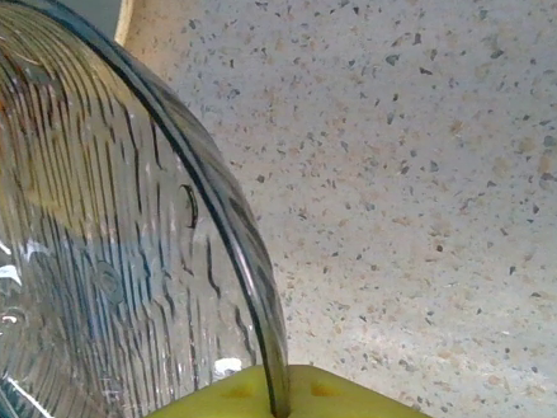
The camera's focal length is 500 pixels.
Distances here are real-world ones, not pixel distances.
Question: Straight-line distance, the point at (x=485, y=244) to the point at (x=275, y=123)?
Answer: ~0.087 metres

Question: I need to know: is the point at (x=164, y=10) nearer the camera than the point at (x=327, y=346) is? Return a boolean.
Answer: False

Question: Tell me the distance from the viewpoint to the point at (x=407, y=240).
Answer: ~0.162 metres

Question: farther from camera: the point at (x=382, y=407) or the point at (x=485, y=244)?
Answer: The point at (x=485, y=244)

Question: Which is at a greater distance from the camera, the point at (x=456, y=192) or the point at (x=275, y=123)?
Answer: The point at (x=275, y=123)

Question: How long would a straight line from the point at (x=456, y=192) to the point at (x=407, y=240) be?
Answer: ~0.023 metres

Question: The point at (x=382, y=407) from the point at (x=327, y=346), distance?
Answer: ~0.120 metres

